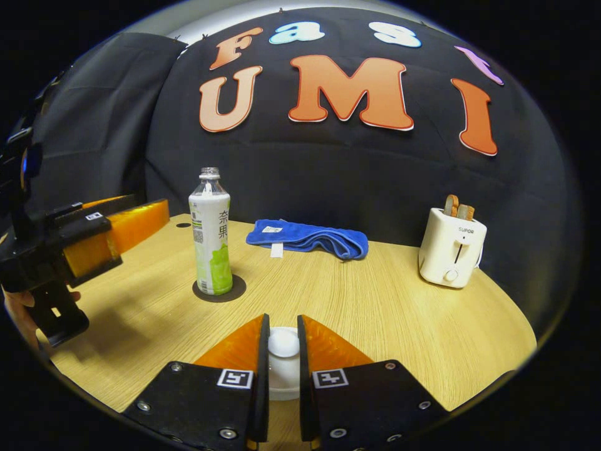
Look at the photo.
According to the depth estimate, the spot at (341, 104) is 18 inches from the camera.
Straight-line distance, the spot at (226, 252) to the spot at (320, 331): 8 inches.
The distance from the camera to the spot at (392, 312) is 10 inches.
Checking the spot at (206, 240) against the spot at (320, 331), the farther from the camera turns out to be the spot at (206, 240).
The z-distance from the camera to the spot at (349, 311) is 10 inches.
